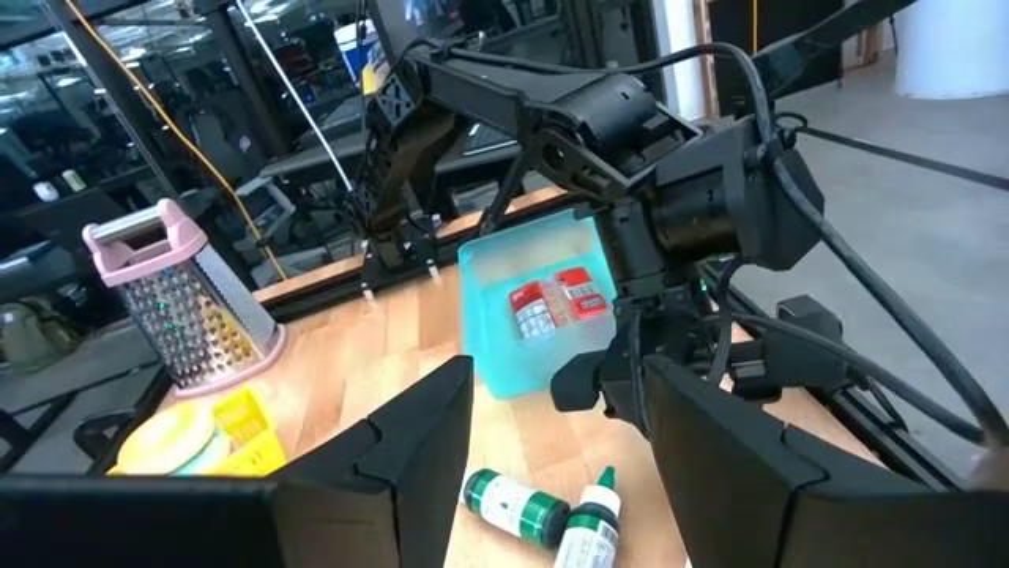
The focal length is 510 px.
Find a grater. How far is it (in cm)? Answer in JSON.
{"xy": [215, 336], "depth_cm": 68.1}
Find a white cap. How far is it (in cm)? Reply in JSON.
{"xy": [596, 494], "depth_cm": 35.7}
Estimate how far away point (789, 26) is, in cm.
286.7
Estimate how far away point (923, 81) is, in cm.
262.6
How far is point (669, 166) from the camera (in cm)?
28.1
